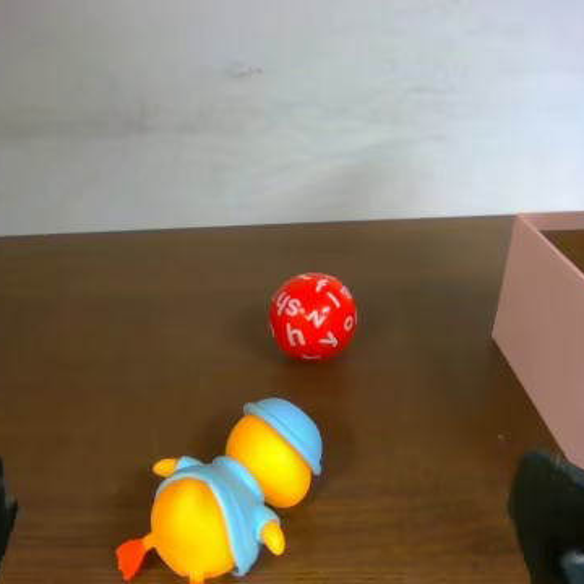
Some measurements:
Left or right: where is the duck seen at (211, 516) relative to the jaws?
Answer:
left
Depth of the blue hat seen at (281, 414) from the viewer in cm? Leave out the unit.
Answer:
28.9
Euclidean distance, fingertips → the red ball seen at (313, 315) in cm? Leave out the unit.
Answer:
27.8
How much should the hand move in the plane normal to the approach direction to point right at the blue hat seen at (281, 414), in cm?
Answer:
right: 0.9; down: 11.4
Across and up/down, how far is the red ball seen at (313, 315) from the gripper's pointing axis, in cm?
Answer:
right: 3.4; down: 10.5
